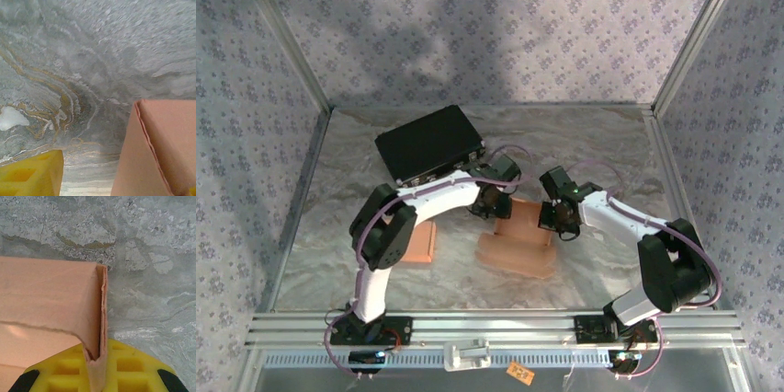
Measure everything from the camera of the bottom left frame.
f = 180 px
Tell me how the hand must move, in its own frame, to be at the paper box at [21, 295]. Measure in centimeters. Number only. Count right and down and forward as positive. [-3, -3, 0]
